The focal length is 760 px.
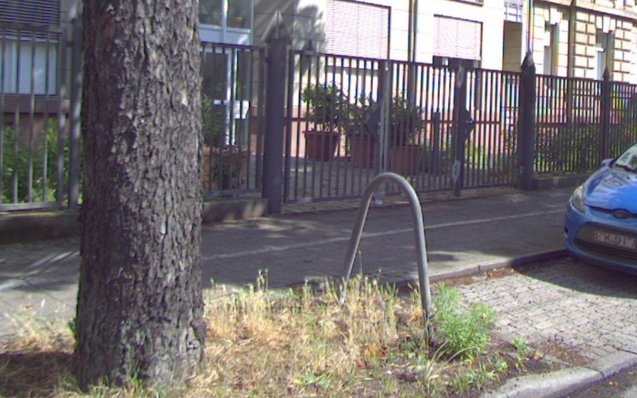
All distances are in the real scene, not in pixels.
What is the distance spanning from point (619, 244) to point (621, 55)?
21.1 meters

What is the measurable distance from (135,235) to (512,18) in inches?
682

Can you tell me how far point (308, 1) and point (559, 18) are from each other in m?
10.3

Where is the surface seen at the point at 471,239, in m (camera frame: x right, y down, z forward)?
(1.63, 0.41, 8.10)

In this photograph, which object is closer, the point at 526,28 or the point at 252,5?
the point at 252,5

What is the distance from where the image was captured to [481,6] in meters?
20.8

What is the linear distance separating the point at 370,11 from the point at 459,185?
303 inches

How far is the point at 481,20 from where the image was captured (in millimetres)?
20955

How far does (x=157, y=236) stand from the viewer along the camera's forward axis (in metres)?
7.70

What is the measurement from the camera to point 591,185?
7.28 metres

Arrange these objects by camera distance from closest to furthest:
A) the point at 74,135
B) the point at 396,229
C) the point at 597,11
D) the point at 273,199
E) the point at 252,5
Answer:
the point at 396,229, the point at 273,199, the point at 74,135, the point at 252,5, the point at 597,11

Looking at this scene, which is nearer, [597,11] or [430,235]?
[430,235]

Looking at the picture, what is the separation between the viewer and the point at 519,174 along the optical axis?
42.0 feet

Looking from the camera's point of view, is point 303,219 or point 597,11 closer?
point 303,219

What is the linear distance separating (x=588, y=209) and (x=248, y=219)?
3.76 m

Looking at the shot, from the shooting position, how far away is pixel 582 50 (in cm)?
2413

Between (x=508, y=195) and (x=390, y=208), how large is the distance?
2.69 meters

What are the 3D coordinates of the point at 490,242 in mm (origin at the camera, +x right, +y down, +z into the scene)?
(1802, 429, 7961)

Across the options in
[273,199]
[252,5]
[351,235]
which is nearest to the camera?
[351,235]

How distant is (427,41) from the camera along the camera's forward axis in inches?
767

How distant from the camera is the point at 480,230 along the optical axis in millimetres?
8612

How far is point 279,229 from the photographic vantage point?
8.38 m

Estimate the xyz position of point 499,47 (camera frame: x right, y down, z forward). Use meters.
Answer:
(5.22, -4.19, 21.48)
